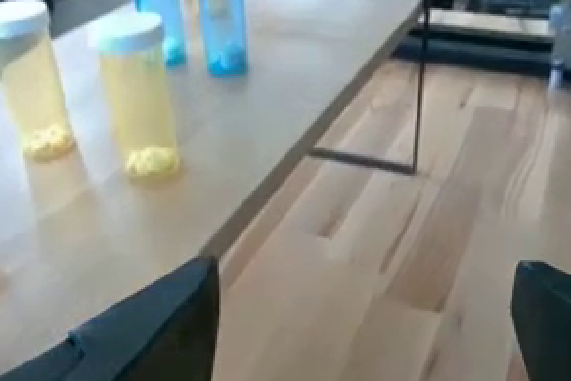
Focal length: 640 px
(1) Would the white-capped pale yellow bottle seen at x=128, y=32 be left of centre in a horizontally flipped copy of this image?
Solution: No.
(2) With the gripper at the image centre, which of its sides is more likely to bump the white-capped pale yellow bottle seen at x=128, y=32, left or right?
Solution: Left.
